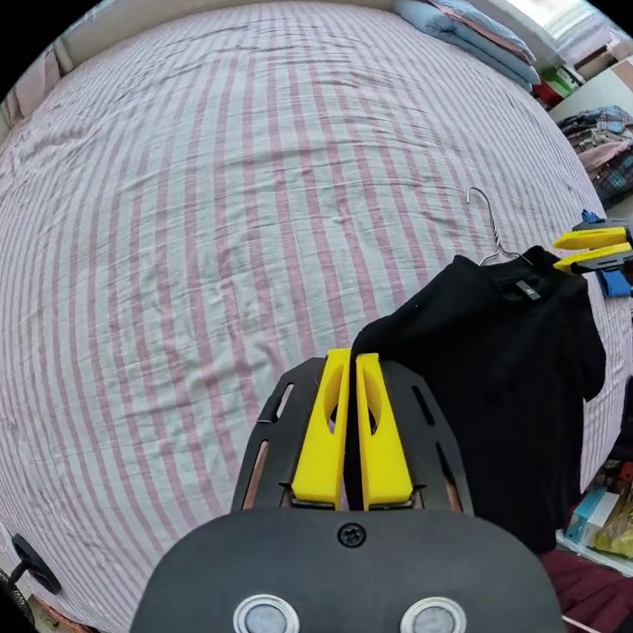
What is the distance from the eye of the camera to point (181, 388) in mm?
261

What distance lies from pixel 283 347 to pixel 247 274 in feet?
0.34

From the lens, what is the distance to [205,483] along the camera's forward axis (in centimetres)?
23.9

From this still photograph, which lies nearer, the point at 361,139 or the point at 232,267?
the point at 232,267

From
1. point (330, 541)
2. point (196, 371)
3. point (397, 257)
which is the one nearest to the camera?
point (330, 541)

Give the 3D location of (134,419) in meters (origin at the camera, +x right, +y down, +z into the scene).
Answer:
(-0.245, 0.121, 0.242)

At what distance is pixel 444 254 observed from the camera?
0.32 meters

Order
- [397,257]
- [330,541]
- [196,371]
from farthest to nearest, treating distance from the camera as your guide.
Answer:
1. [397,257]
2. [196,371]
3. [330,541]

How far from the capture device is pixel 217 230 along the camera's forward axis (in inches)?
11.78

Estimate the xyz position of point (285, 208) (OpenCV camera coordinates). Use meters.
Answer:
(-0.045, -0.151, 0.317)

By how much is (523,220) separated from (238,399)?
0.63 m

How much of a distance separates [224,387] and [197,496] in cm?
15.7

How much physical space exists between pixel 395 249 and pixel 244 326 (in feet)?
0.74

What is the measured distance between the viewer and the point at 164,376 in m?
0.26

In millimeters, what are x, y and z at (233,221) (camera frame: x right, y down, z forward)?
(-113, -130, 304)

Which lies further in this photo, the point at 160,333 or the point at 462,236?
the point at 462,236

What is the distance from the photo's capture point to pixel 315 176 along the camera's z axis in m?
0.33

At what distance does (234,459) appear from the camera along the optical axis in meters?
0.25

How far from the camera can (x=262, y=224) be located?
1.012 feet

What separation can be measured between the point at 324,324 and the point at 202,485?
10.45 inches

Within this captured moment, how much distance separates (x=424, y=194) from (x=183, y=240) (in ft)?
1.19

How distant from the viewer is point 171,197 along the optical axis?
0.964ft
